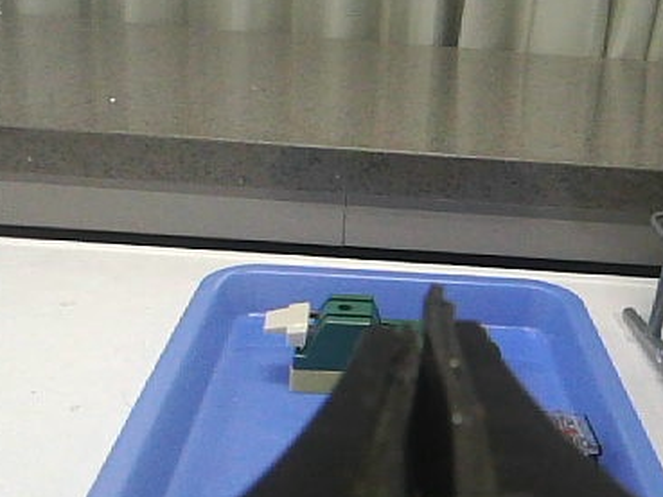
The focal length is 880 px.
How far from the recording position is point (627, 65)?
47.51 inches

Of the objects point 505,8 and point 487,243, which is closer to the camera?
point 487,243

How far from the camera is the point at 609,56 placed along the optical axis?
4.232 feet

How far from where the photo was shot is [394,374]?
4.18 inches

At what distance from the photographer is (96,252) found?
741mm

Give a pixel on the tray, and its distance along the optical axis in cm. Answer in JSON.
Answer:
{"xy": [167, 453], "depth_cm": 46.4}

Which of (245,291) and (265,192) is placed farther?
(265,192)

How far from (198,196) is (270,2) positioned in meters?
0.650

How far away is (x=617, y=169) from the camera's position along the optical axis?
699mm

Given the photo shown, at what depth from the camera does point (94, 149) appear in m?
0.728

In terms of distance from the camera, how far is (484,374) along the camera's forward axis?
0.104 meters

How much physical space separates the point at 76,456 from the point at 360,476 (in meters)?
0.432

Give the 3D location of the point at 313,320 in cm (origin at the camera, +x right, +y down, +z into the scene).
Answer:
(-1.1, 4.4, 55.0)

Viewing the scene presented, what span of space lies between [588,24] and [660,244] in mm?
635

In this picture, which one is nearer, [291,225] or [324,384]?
[324,384]

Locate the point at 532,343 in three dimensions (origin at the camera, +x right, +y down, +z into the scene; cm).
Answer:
(13.9, 6.6, 60.7)

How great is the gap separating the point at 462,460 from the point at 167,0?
1.318 metres

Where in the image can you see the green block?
(345,336)

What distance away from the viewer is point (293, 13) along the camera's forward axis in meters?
1.328
